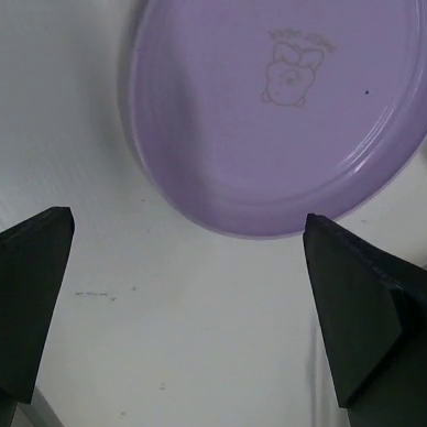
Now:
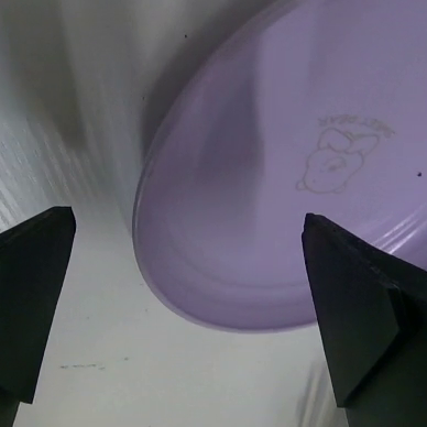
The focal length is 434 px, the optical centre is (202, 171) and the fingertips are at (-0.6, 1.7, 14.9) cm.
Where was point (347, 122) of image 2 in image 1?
[293, 36]
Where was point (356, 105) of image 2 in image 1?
[297, 21]
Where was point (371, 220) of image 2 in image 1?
[333, 137]
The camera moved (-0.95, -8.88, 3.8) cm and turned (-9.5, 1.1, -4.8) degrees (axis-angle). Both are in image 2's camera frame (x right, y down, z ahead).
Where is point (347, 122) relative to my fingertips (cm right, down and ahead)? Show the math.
Same point in image 1: (293, 36)
Lens distortion: small
With the camera's turn undone = (293, 36) rotated by (9.5, -1.1, 4.8) degrees = (305, -39)
Parallax in y = -39 − 122 = -161 px
Pixels from centre = -39 − 171 = -210 px
Depth = (focal length × move down − pixels from centre × move ahead) ÷ parallax = (434 × (-8.88) − (-210) × 3.8) ÷ (-161) = (-3853.92 − (-798)) ÷ (-161) = -3055.92 ÷ (-161) = 19.0 cm
Right of the camera = (x − centre x) × depth ÷ focal length = (347 − 202) × 19.0 ÷ 434 = 6.3 cm
Down from the camera = (y − centre y) × depth ÷ focal length = (122 − 171) × 19.0 ÷ 434 = -2.1 cm
From the fingertips = (right, down, depth) − fingertips = (6.3, -2.1, 19.0) − (-0.6, 1.7, 14.9) = (6.9, -3.8, 4.1) cm
Between the fingers? no
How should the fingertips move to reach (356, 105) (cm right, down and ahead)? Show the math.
Same point in image 1: (297, 21)
Lens distortion: small
With the camera's turn undone = (297, 21) rotated by (9.5, -1.1, 4.8) degrees = (311, -55)
Parallax in y = -55 − 105 = -160 px
Pixels from centre = -55 − 171 = -226 px
Depth = (focal length × move down − pixels from centre × move ahead) ÷ parallax = (434 × (-8.88) − (-226) × 3.8) ÷ (-160) = (-3853.92 − (-858.8)) ÷ (-160) = -2995.12 ÷ (-160) = 18.7 cm
Right of the camera = (x − centre x) × depth ÷ focal length = (356 − 202) × 18.7 ÷ 434 = 6.6 cm
Down from the camera = (y − centre y) × depth ÷ focal length = (105 − 171) × 18.7 ÷ 434 = -2.8 cm
From the fingertips = (right, down, depth) − fingertips = (6.6, -2.8, 18.7) − (-0.6, 1.7, 14.9) = (7.2, -4.5, 3.8) cm
Between the fingers? no
